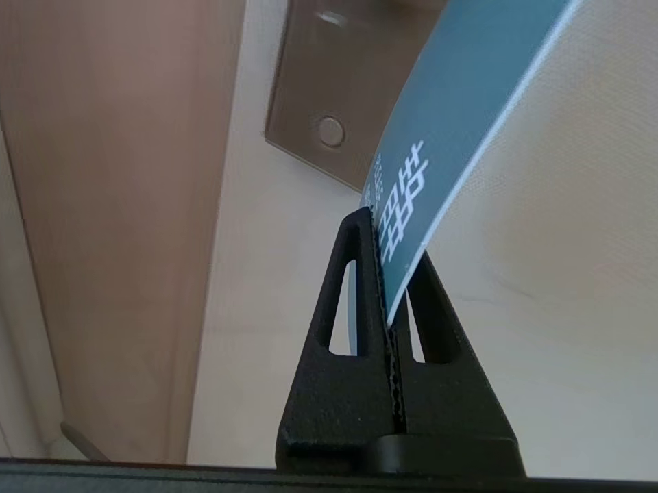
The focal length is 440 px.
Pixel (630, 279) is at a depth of 15 centimetres.
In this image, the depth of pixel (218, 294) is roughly 29 centimetres.
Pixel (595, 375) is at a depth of 18 centimetres.
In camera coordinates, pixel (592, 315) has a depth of 17 centimetres.
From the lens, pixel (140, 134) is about 31 centimetres away.
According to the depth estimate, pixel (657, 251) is 15 centimetres from the camera.
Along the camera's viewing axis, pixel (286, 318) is 27 centimetres out.
